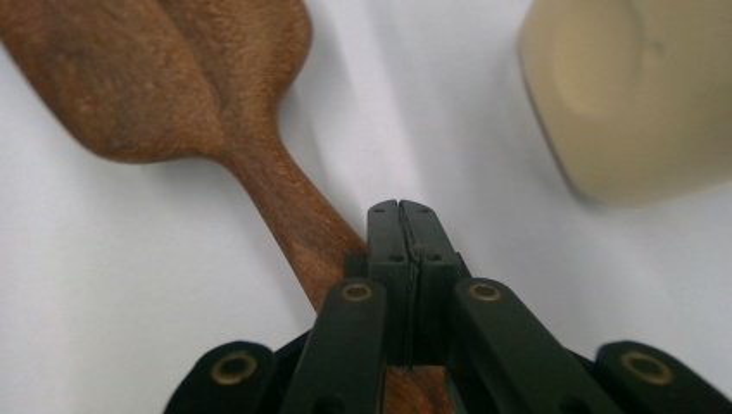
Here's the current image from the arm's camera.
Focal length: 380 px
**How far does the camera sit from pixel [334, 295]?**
7.0 centimeters.

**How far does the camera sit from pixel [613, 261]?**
13.0 centimeters.

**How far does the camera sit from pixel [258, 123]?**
9.7 centimeters.

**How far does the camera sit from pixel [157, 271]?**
12.8 centimeters.

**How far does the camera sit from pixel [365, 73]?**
14.6 centimeters.

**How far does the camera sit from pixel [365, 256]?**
8.8 centimeters.

